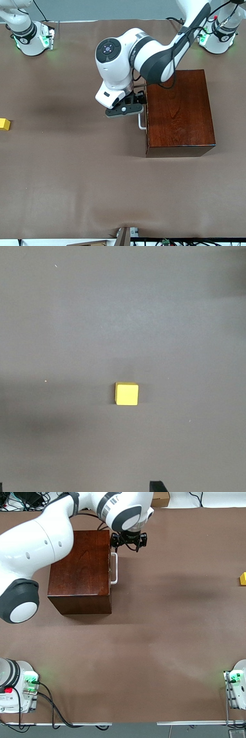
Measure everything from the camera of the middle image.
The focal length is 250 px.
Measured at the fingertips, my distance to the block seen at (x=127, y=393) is 44.4 cm.
